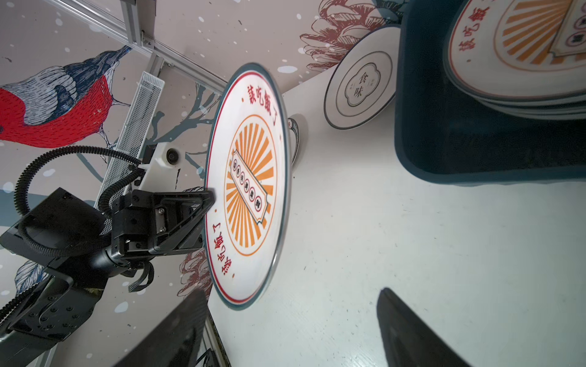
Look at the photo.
Prompt: Nearer to camera: the surface at (213, 338), or the surface at (486, 304)?
Response: The surface at (486, 304).

Prompt: So is the surface at (479, 272) further from the camera than 19 inches, would you say? Return a boolean.
Response: False

Prompt: Need depth of the surface at (229, 218) from the camera.
Response: Roughly 7.9 inches.

Prompt: Could you estimate how far the surface at (192, 237) is from the camera?
Response: Roughly 9.9 inches.

Prompt: The surface at (204, 61) — depth?
Response: Roughly 25.8 inches.

